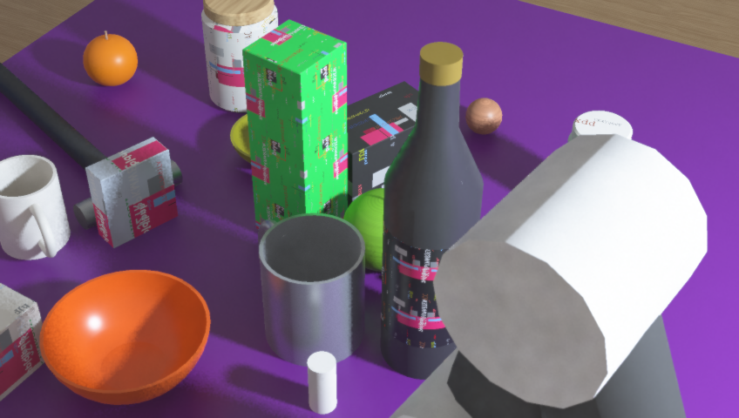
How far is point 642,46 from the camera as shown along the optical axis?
1323 mm

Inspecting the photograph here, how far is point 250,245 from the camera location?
1043 millimetres

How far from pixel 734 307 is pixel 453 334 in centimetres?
49.5

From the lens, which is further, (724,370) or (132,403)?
(724,370)

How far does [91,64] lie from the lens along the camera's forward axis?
3.984ft

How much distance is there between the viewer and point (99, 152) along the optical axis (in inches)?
43.85

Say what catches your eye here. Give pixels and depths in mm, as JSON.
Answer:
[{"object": "bowl", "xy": [125, 336], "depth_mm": 944}, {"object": "jar", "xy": [228, 43], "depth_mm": 1144}, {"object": "box", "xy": [132, 192], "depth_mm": 1016}]

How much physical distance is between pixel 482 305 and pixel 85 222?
59.6 cm

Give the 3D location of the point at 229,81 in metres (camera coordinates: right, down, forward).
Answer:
(-0.153, -0.139, 1.176)

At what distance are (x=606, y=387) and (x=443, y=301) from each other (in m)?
0.096

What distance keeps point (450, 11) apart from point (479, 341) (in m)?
0.876

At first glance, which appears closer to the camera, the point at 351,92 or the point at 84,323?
the point at 84,323

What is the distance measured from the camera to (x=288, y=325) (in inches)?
35.38

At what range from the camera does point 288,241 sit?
0.937m

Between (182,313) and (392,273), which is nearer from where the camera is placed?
(392,273)

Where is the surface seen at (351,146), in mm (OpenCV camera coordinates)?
(-17, -60, 1039)

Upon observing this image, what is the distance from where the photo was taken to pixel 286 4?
1.393m

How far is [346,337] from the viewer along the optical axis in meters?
0.917
